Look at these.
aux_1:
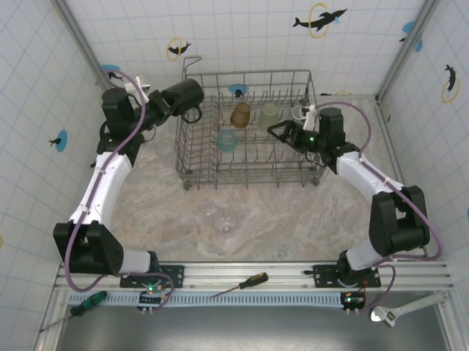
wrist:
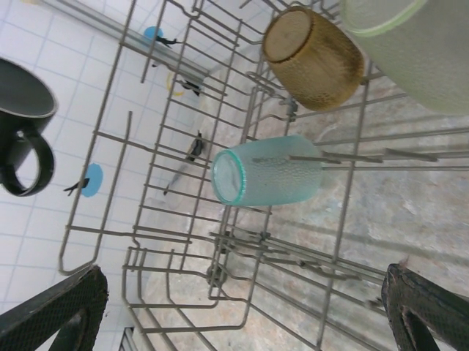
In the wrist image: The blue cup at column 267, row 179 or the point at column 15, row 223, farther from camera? The point at column 15, row 223
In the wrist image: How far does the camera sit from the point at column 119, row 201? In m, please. 0.745 meters
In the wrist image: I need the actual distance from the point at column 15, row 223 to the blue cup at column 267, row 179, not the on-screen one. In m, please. 0.646 meters
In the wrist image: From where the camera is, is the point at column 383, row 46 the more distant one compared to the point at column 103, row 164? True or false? False
